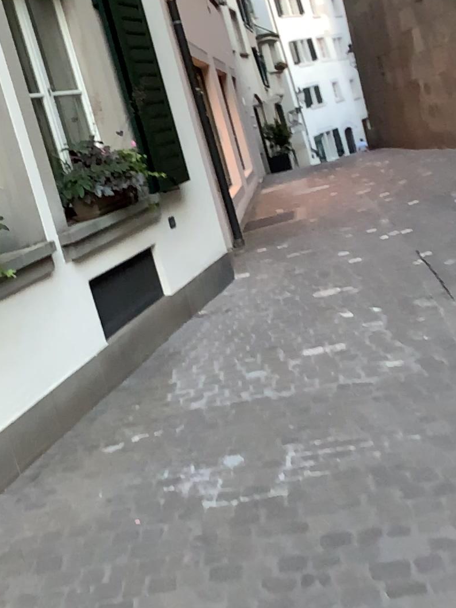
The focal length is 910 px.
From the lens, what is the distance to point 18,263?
4.34 metres

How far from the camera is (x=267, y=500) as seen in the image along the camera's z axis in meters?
3.16

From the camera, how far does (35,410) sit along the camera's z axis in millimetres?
4111

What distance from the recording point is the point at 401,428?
3580 millimetres

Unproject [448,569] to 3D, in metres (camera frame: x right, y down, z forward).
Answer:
(0.58, 0.70, 2.50)

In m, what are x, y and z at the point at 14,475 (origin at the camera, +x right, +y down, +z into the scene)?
(-0.91, 0.72, 3.87)

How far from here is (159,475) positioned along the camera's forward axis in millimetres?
3595

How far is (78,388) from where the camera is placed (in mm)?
4557

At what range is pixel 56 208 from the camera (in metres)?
4.70

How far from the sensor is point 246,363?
494 centimetres

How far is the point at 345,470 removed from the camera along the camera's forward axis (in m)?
3.28
